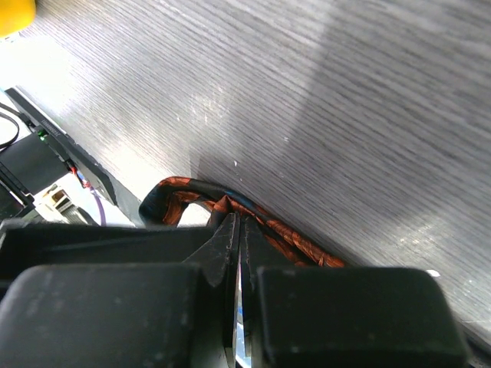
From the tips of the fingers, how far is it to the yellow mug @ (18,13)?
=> 151 mm
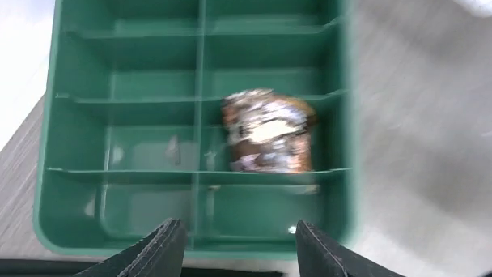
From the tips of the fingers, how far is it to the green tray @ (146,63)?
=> 234 mm
